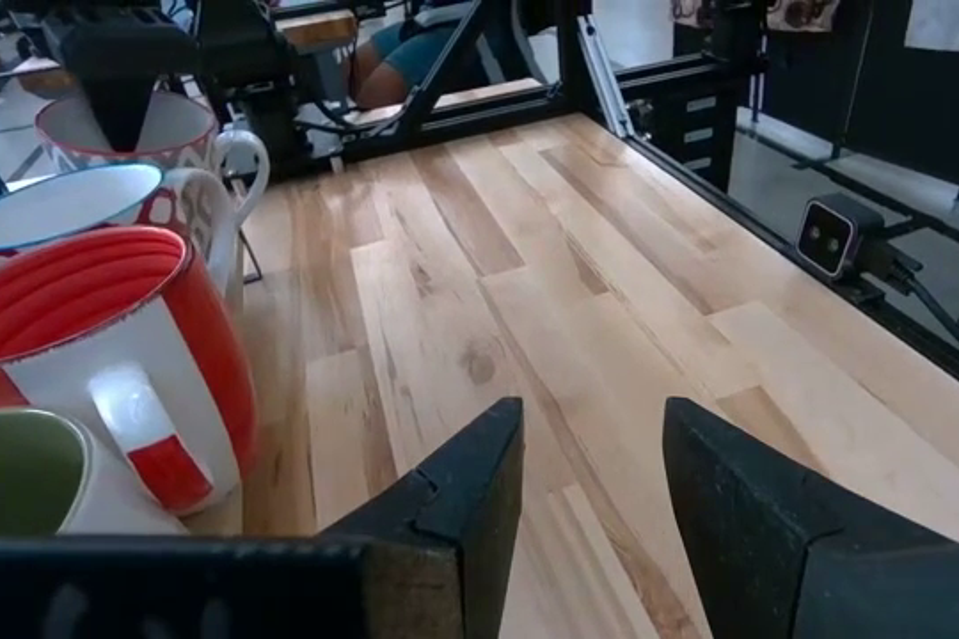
Which way should I jog the tool to line it up with the mug at pixel (109,348), left or right? Return JSON. Answer: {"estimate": "left"}
Is the mug at pixel (109,348) beyond where the jaws end up after a 13 centimeters advance along their pointing direction? Return JSON. Answer: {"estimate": false}
